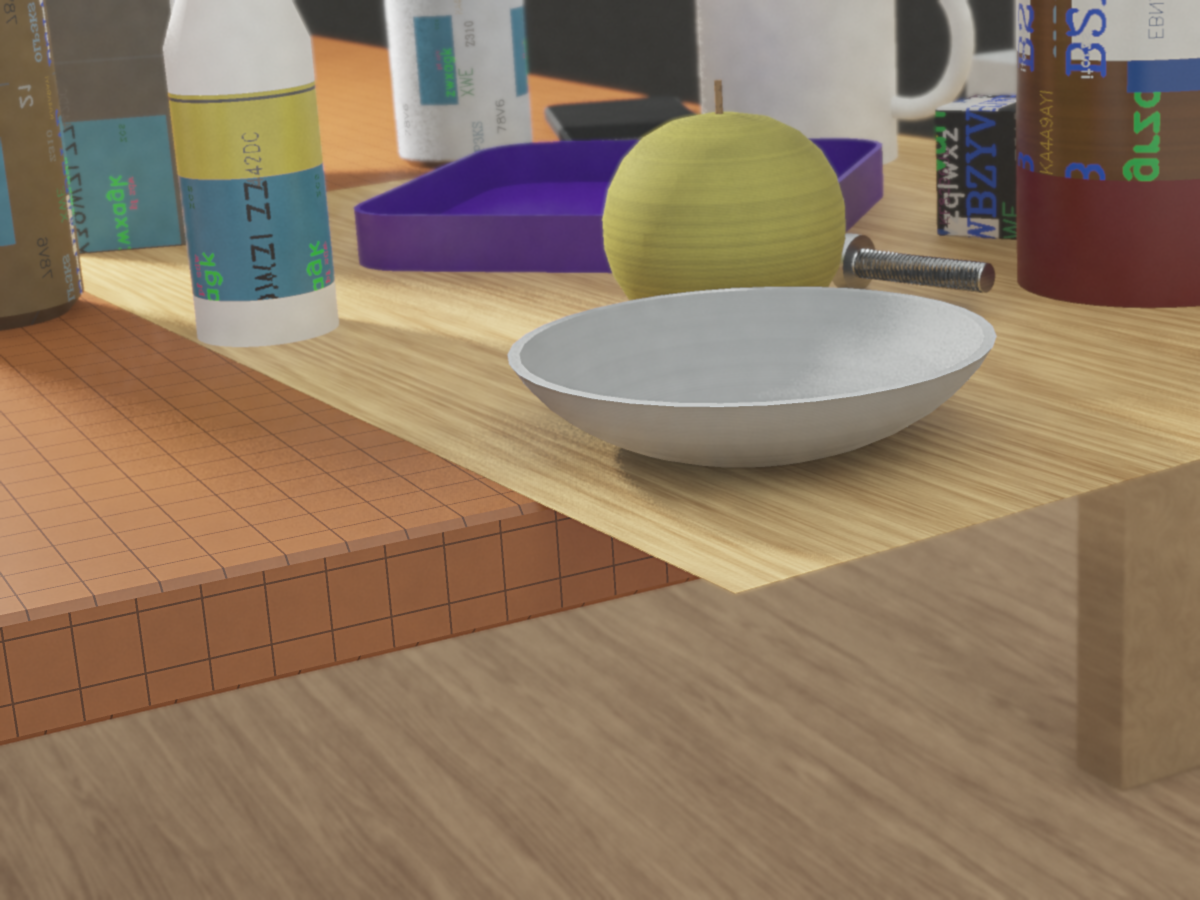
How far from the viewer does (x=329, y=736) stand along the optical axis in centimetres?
252.0

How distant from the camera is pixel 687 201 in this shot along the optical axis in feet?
1.98

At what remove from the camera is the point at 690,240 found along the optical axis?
1.983 feet

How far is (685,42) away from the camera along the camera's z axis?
4.47 m

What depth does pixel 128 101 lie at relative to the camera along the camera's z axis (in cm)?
83.2

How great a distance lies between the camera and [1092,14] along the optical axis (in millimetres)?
630

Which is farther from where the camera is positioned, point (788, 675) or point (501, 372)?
point (788, 675)

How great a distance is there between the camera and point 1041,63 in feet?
2.13

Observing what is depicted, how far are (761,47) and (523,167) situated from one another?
0.12m

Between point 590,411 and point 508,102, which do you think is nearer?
point 590,411

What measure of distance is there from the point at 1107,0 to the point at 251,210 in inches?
10.71

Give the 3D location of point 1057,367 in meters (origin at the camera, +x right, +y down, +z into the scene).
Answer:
(0.129, -0.023, 0.587)

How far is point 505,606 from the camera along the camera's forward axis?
19.73 inches

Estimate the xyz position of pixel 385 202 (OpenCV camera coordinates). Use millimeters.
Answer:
(-84, -97, 816)

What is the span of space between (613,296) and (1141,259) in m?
0.18

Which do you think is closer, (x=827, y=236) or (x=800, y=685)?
(x=827, y=236)

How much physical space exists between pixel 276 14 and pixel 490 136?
352mm

